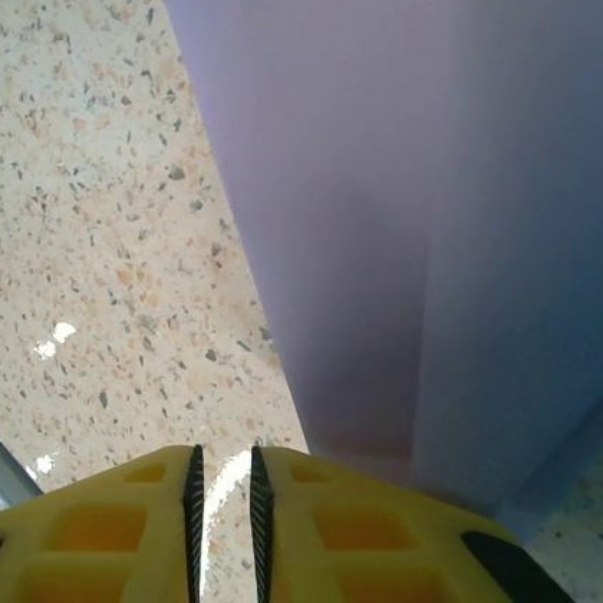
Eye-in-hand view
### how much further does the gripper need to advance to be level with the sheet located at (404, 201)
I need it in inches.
0.5

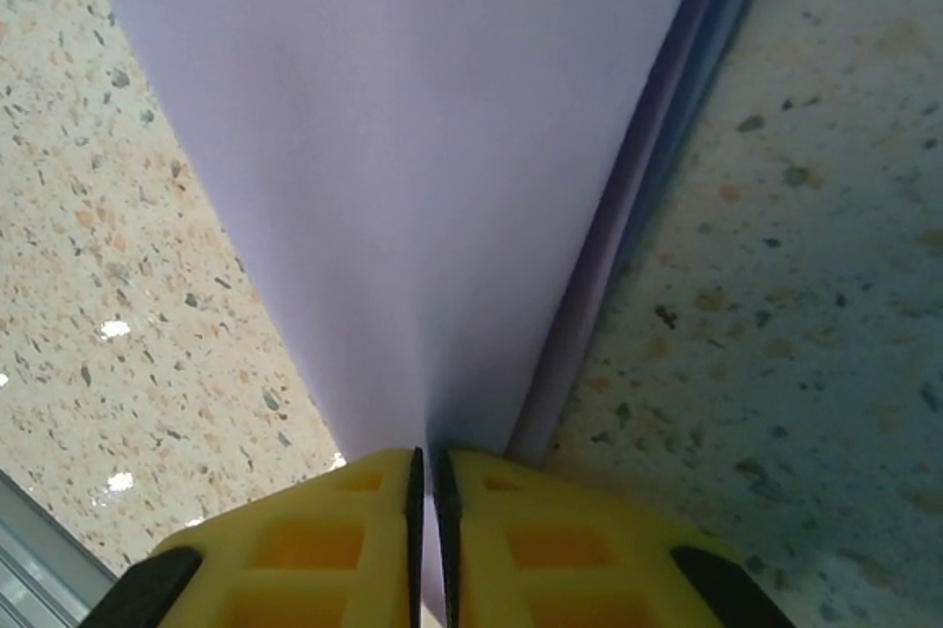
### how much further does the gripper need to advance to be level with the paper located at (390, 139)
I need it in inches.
0.3

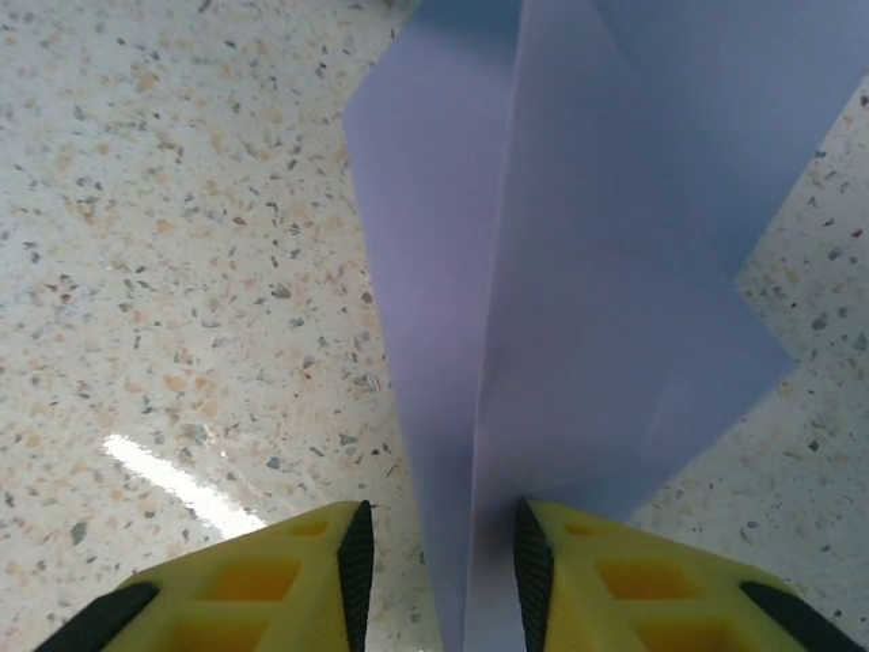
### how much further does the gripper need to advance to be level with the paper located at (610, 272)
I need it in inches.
1.9

